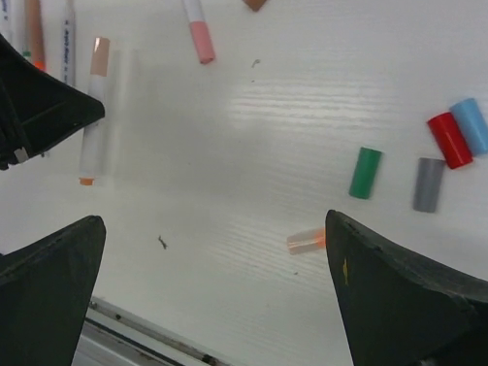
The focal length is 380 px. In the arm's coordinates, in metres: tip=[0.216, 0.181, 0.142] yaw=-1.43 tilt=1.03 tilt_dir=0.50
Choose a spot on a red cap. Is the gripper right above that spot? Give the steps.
Red cap: at (443, 126)
Where the gripper would land: (311, 210)
Error right in the picture: about 0.078 m
Error up in the picture: about 0.046 m
Picture right, in the arm's axes = (cos(yaw), sin(yaw)) = (cos(-1.43), sin(-1.43)) = (0.140, -0.990)
Picture up, in the arm's axes = (-sin(yaw), cos(yaw)) = (0.990, 0.140)
Move = error right * picture right + error up * picture up = 0.078 * (0.140, -0.990) + 0.046 * (0.990, 0.140) = (0.056, -0.071) m
Goal = tip + move = (0.216, 0.181) + (0.056, -0.071) = (0.272, 0.110) m
Length of the move = sqrt(0.056^2 + (-0.071)^2) = 0.090 m
Lined up (within 0.02 m)? 0.090 >= 0.02, so no
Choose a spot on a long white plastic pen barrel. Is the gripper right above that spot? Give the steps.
Long white plastic pen barrel: at (92, 152)
Where the gripper would land: (311, 210)
Error right in the picture: about -0.185 m
Error up in the picture: about 0.047 m
Picture right, in the arm's axes = (cos(yaw), sin(yaw)) = (cos(-1.43), sin(-1.43)) = (0.140, -0.990)
Picture up, in the arm's axes = (-sin(yaw), cos(yaw)) = (0.990, 0.140)
Move = error right * picture right + error up * picture up = -0.185 * (0.140, -0.990) + 0.047 * (0.990, 0.140) = (0.021, 0.190) m
Goal = tip + move = (0.216, 0.181) + (0.021, 0.190) = (0.237, 0.371) m
Length of the move = sqrt(0.021^2 + 0.190^2) = 0.191 m
Lined up (within 0.02 m)? 0.191 >= 0.02, so no
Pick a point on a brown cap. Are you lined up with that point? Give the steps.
Brown cap: at (101, 44)
Where the gripper would land: (311, 210)
Error right in the picture: about -0.172 m
Error up in the picture: about 0.140 m
Picture right, in the arm's axes = (cos(yaw), sin(yaw)) = (cos(-1.43), sin(-1.43)) = (0.140, -0.990)
Picture up, in the arm's axes = (-sin(yaw), cos(yaw)) = (0.990, 0.140)
Move = error right * picture right + error up * picture up = -0.172 * (0.140, -0.990) + 0.140 * (0.990, 0.140) = (0.115, 0.190) m
Goal = tip + move = (0.216, 0.181) + (0.115, 0.190) = (0.331, 0.371) m
Length of the move = sqrt(0.115^2 + 0.190^2) = 0.222 m
Lined up (within 0.02 m)? 0.222 >= 0.02, so no
